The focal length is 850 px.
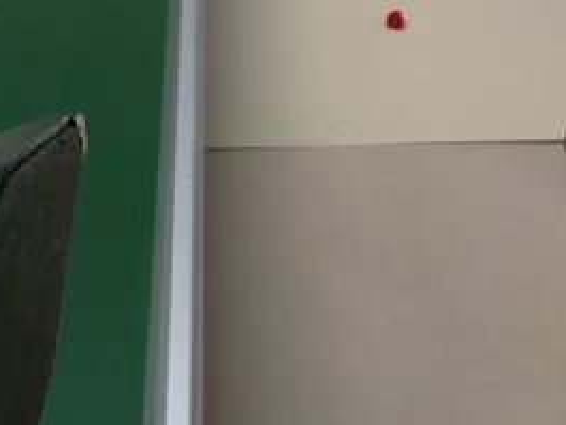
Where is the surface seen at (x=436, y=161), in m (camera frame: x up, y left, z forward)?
(0.021, -0.060, 0.330)

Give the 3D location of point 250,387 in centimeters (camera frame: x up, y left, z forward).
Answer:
(-5.4, 1.0, 27.0)

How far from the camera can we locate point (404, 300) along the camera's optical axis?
288 millimetres

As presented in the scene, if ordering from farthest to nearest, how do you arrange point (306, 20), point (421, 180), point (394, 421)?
point (306, 20) > point (421, 180) > point (394, 421)

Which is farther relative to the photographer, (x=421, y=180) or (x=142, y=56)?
(x=421, y=180)

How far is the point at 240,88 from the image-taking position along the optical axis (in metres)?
0.366

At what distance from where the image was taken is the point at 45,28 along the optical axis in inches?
11.54

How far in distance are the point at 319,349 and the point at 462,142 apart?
0.358ft

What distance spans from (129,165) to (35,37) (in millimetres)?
79

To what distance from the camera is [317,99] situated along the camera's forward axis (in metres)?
0.358

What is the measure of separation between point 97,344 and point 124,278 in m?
0.020

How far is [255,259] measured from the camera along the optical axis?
0.304 meters

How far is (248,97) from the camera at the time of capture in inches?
14.22

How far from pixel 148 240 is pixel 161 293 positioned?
0.018 metres

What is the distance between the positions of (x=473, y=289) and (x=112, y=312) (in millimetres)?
130

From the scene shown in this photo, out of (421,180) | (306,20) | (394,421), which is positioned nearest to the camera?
(394,421)

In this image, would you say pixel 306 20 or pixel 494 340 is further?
pixel 306 20

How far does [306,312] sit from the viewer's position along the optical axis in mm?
287

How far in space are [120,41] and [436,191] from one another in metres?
0.129

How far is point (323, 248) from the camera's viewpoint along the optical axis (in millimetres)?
304

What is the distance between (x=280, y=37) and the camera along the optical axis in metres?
0.389

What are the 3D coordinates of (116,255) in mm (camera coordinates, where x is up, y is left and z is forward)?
(-11, 44, 223)
